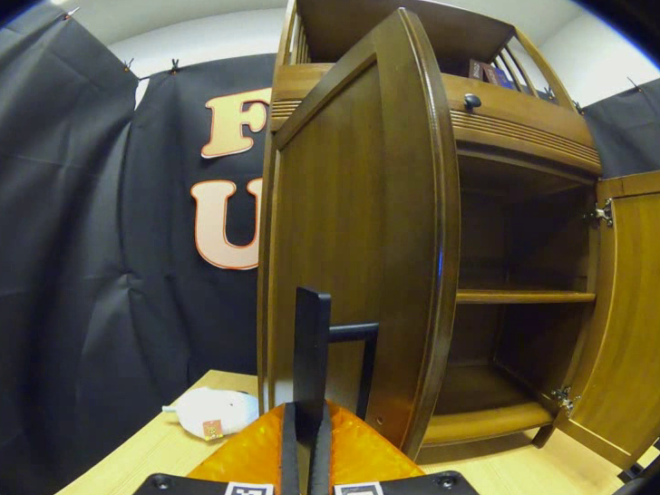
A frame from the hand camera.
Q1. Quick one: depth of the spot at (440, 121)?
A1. 11.9 centimeters, roughly.

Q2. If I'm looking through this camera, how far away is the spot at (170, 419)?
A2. I'd say 46.9 centimeters.

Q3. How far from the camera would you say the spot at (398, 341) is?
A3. I'd say 12.9 centimeters.

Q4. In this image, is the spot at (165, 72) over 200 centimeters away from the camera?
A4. nope

